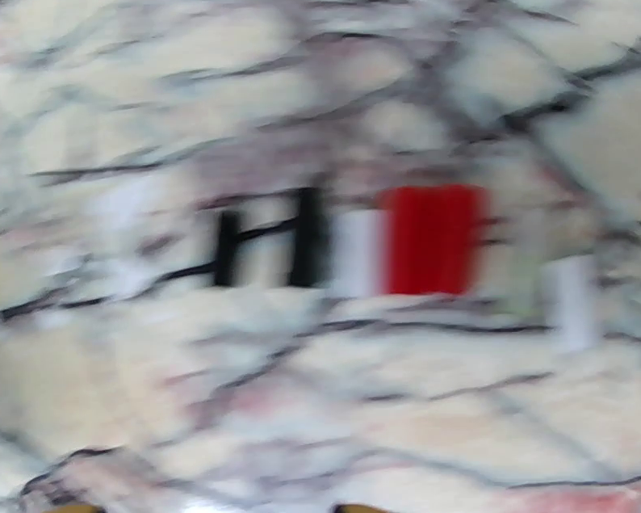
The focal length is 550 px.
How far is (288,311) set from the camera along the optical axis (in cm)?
21.3

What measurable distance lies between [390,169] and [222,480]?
0.475 feet

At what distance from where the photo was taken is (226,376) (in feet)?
0.72

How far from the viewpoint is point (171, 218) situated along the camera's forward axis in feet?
0.77

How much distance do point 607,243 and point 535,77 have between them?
6.7 centimetres

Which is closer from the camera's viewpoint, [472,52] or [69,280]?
[472,52]

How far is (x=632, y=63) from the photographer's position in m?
0.17

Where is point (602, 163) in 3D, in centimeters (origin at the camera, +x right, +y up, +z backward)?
(10.6, 3.1, -17.7)

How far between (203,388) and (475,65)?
0.17 metres

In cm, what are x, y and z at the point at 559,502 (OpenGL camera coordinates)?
(9.4, -9.2, -17.1)

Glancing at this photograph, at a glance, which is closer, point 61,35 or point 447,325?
point 447,325

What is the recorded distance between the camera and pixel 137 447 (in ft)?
0.76

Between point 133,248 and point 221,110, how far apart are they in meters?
0.07

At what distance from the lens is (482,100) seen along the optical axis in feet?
0.64

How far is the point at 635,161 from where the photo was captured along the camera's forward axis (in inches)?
6.77

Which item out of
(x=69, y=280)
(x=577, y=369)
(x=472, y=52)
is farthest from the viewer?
(x=69, y=280)

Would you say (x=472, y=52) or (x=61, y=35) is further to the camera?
(x=61, y=35)

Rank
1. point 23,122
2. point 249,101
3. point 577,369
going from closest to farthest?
point 577,369
point 249,101
point 23,122

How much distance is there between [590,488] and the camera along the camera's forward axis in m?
0.17

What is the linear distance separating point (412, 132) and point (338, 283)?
64 millimetres

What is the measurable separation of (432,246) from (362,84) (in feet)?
0.24

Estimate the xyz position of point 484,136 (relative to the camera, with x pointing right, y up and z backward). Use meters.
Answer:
(0.063, 0.043, -0.193)

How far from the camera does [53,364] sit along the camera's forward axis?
252 millimetres
